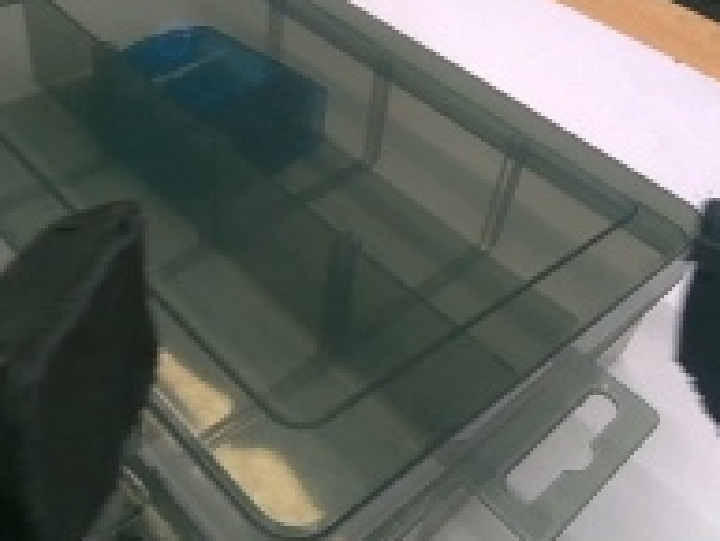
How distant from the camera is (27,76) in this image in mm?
258

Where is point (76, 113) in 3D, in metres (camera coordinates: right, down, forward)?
(-0.089, -0.049, 0.251)

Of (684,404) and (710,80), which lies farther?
(710,80)

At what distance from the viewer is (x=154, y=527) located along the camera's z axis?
0.431 ft

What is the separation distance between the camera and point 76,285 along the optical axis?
3.07 inches

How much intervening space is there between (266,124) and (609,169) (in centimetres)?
10.0

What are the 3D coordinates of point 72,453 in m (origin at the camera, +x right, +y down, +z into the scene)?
(-0.026, 0.016, 0.074)

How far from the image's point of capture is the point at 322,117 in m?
0.256

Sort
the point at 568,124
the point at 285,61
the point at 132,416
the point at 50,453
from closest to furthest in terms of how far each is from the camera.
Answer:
the point at 50,453 → the point at 132,416 → the point at 285,61 → the point at 568,124

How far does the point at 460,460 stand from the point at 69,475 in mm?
84

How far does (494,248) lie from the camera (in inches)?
9.20

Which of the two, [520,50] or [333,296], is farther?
[520,50]

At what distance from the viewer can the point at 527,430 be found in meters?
0.153

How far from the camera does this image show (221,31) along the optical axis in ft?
0.868

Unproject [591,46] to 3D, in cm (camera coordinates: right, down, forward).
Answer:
(9.8, -9.5, 33.8)

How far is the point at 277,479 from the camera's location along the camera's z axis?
0.585ft

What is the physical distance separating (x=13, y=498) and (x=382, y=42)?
0.621 ft

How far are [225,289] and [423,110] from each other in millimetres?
76

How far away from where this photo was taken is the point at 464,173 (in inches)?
9.10

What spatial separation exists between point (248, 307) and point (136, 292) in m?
0.119

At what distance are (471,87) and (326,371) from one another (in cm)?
8.7

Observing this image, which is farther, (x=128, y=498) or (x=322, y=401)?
(x=322, y=401)

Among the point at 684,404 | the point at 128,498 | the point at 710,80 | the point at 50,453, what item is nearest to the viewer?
the point at 50,453
